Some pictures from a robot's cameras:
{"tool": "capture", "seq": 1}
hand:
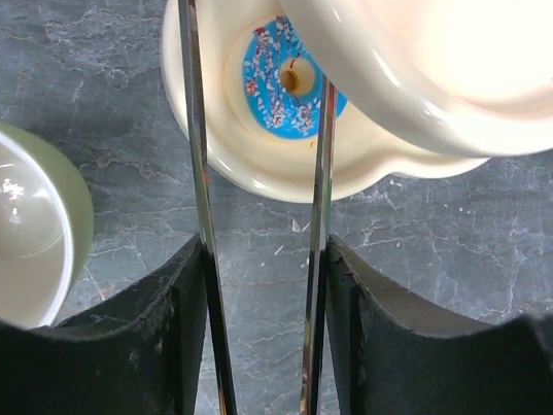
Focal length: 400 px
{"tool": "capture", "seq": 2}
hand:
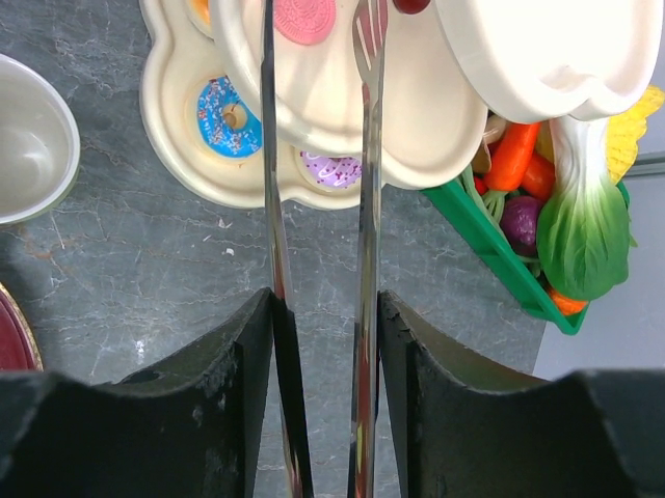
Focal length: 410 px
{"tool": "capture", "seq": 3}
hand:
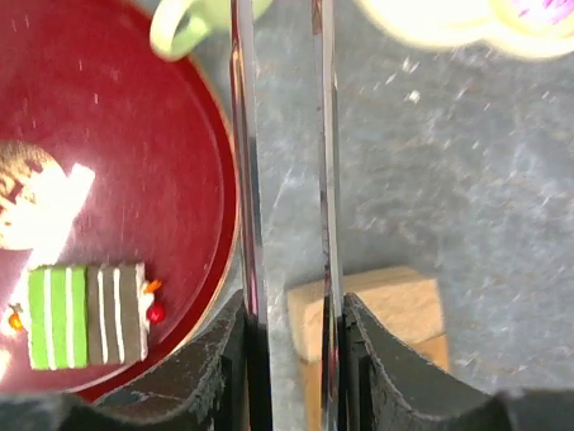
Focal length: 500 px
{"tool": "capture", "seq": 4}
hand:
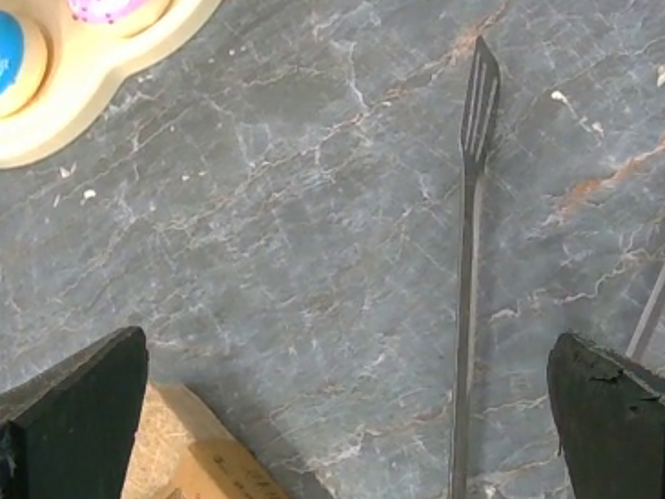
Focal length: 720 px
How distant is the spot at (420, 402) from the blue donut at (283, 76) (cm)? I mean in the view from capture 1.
Looks like 17.4 cm.
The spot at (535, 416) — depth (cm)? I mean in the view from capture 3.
Estimated at 3.3 cm.
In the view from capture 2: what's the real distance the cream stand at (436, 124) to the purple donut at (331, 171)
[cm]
Just about 10.6 cm.
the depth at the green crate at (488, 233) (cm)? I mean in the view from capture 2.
Somewhere near 44.2 cm.
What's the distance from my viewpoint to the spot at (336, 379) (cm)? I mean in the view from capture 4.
Maybe 34.5 cm.
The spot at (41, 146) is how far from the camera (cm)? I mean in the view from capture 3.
About 34.3 cm from the camera.
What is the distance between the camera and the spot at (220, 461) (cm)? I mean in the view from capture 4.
Roughly 31.2 cm.
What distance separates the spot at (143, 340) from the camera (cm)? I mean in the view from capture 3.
About 32.8 cm from the camera.
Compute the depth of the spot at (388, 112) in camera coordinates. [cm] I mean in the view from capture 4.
37.0 cm from the camera.
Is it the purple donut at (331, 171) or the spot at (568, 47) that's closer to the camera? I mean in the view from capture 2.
Closer: the spot at (568, 47)
